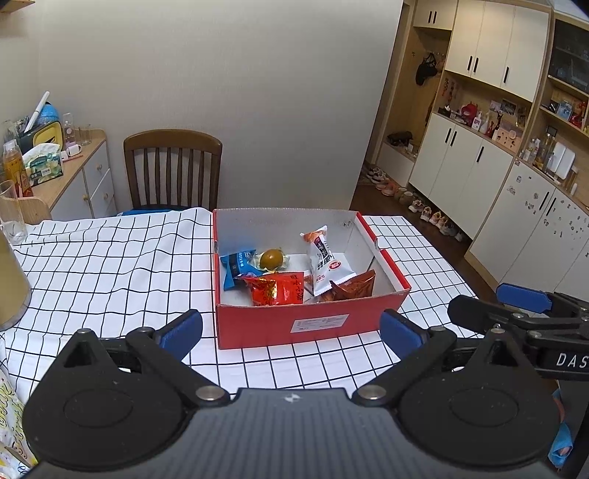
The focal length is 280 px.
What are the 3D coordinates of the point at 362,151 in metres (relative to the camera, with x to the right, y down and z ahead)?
(0.379, -0.501, 1.369)

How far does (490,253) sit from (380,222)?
66.41 inches

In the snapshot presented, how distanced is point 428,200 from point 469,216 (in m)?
0.59

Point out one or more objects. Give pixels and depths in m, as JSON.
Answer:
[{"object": "orange-brown packet", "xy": [354, 286], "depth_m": 0.404}, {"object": "blue packet", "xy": [236, 266], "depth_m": 0.457}, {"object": "egg-like brown snack", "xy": [271, 259], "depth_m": 0.497}, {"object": "checked tablecloth", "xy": [110, 265], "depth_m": 0.439}, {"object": "red box", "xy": [312, 323], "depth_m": 0.361}, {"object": "white packet", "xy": [323, 259], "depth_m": 0.449}]

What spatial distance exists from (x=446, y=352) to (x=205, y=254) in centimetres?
48.9

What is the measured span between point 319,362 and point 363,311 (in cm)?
10.0

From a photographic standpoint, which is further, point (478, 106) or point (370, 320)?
point (478, 106)

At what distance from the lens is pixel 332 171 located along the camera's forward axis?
54.91 inches

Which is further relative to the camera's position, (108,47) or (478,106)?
(478,106)

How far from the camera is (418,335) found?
9.3cm

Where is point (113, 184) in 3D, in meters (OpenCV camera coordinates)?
(-0.817, -0.286, 1.057)

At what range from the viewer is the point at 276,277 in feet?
1.36

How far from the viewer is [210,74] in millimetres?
916

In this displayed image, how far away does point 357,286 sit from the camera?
0.40 m

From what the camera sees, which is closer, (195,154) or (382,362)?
(382,362)

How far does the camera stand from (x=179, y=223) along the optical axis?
550 mm

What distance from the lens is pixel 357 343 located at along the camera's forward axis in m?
0.41

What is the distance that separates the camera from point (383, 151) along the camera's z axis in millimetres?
2953
